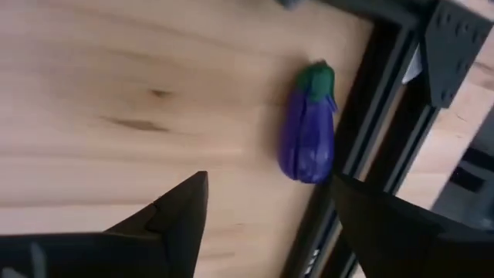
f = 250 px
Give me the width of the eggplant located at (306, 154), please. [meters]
about 0.029 m
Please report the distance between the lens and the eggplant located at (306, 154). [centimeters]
about 15.7 cm
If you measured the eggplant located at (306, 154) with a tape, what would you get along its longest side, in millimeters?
about 75 mm
